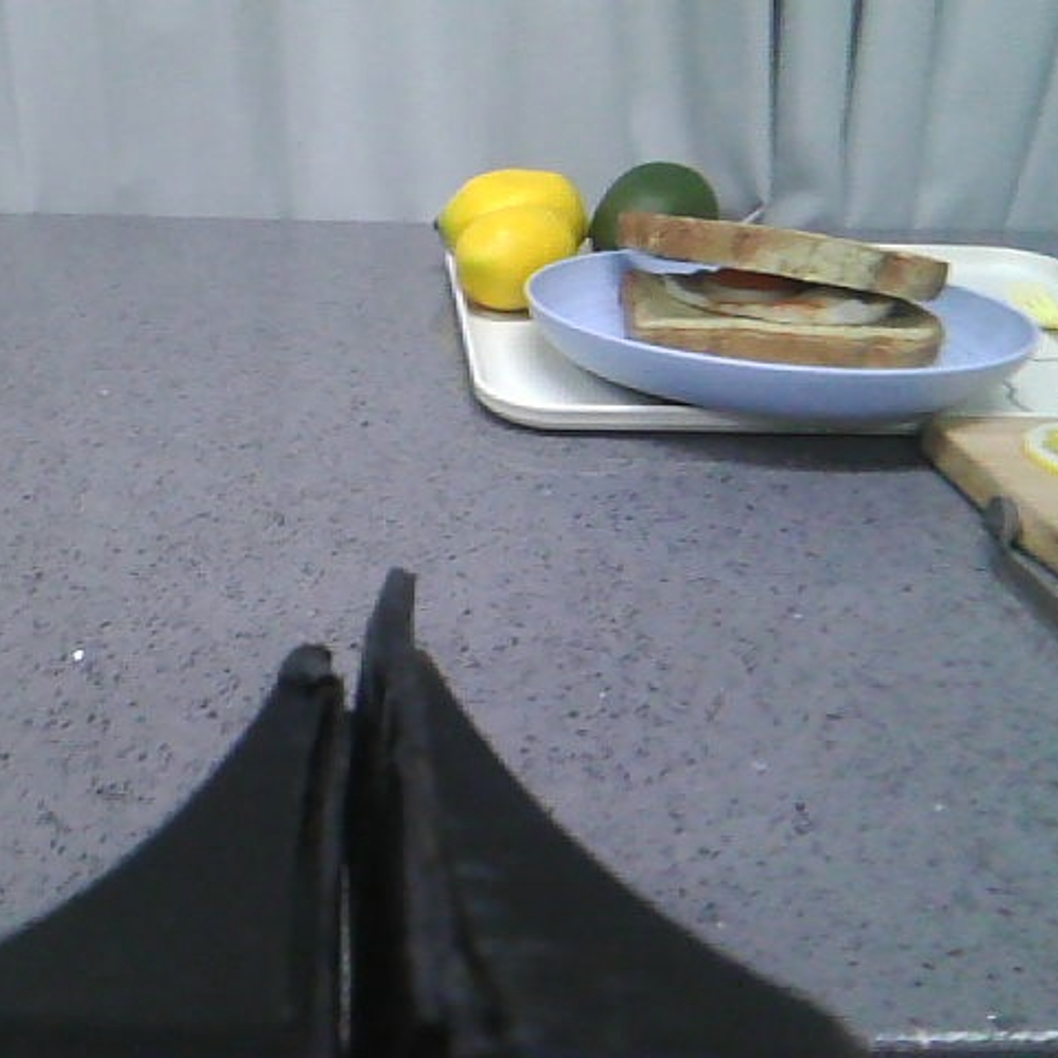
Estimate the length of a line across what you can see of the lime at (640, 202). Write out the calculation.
Actual span ~ 7.0 cm
Edges: (593, 216), (709, 182)
Apparent span = sqrt((709 - 593)**2 + (216 - 182)**2) = 121 px
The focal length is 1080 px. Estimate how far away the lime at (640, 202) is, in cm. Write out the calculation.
Distance = focal length * actual span / apparent span = 1080 * 7.0 / 121 = 62.5 cm
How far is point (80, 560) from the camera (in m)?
0.366
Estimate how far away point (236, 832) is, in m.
0.080
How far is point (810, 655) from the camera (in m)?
0.339
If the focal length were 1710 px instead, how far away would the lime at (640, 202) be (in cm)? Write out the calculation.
Distance = focal length * actual span / apparent span = 1710 * 7.0 / 121 = 98.9 cm
